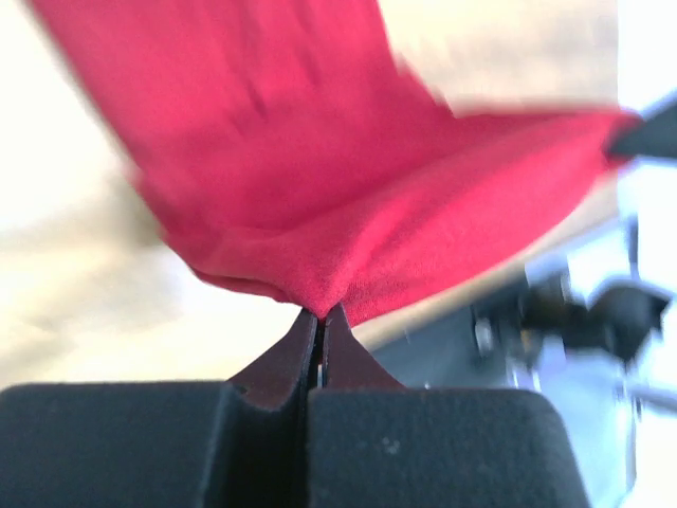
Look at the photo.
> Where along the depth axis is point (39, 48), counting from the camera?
22.6 centimeters
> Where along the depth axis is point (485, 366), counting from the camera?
48.9 centimeters
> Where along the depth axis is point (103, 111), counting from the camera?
24.3 centimeters
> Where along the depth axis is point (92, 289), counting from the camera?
25.5 centimeters
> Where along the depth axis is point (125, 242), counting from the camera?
26.2 centimeters
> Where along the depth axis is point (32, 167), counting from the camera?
23.1 centimeters
